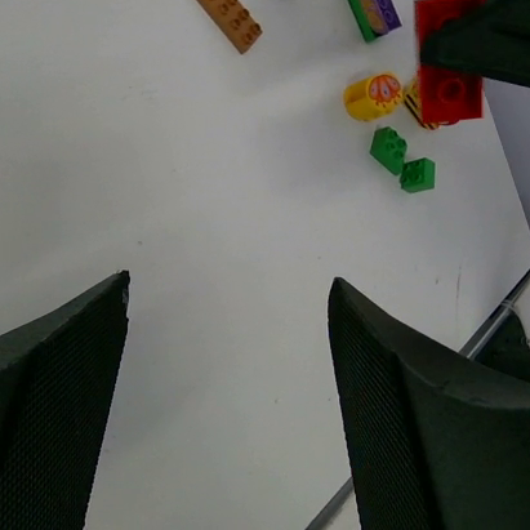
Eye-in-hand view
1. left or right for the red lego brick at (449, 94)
With respect to the fingers, the red lego brick at (449, 94) is located on the right.
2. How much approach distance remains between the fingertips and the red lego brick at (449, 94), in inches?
Measured along the approach axis, the fingertips are short of the red lego brick at (449, 94) by 5.7 in.
